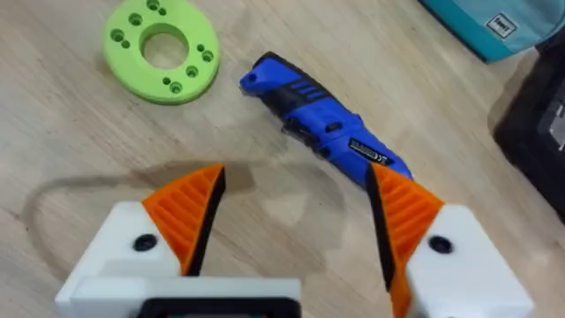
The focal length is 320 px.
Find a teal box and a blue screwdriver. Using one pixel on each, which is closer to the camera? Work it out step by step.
Teal box: at (494, 26), depth ≈ 36.6 cm
Blue screwdriver: at (322, 132), depth ≈ 28.9 cm
Compare the depths: 28.9 < 36.6
Closer to the camera: blue screwdriver
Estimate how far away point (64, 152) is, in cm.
25.4
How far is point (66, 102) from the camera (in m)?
0.26
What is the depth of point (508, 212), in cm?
41.4
